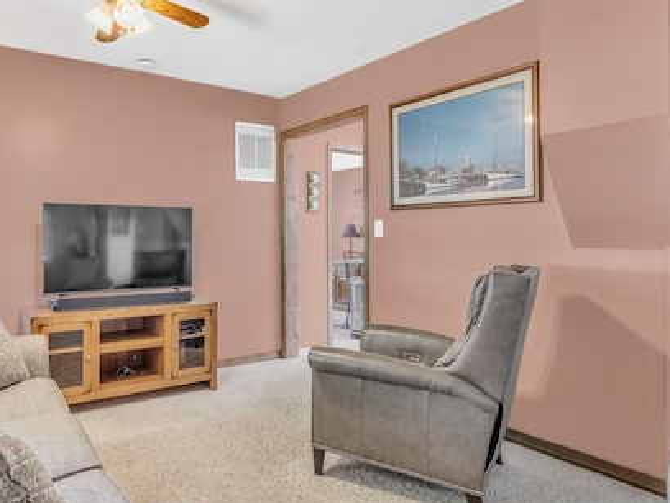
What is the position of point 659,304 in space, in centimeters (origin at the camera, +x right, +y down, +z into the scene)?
(144, 24, 249)

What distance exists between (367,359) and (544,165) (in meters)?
1.48

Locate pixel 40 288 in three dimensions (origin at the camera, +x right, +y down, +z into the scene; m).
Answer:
(-2.11, 0.27, 3.23)

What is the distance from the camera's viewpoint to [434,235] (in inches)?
132

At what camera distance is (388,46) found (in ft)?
11.3

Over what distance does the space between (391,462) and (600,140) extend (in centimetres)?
172

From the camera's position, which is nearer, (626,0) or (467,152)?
(626,0)

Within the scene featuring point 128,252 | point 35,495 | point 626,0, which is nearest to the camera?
point 35,495

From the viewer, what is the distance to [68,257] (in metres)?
3.15

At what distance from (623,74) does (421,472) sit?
190 centimetres

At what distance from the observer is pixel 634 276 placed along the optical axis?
256 cm

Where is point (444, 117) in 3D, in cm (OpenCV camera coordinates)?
(68, -87, 326)

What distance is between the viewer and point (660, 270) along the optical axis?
8.15 ft

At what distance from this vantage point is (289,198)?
15.0 ft

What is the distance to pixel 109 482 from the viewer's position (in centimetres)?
140

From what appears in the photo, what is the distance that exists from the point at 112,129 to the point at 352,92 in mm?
1898

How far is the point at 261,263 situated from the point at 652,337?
9.42ft

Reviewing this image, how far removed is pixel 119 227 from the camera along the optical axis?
3368 mm

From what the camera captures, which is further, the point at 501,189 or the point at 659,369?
the point at 501,189

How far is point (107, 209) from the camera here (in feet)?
10.9

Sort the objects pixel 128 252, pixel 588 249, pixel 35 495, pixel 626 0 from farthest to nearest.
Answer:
pixel 128 252, pixel 588 249, pixel 626 0, pixel 35 495

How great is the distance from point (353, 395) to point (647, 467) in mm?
1408
